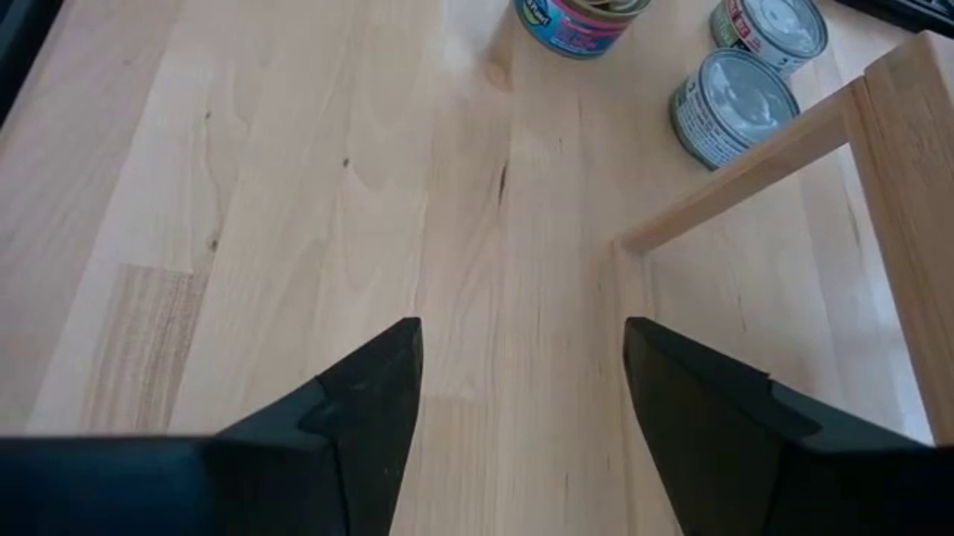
For the TCP to aim directly at the shelf leg, the required in-plane correction is 10.3 centimeters right and 1.9 centimeters up.
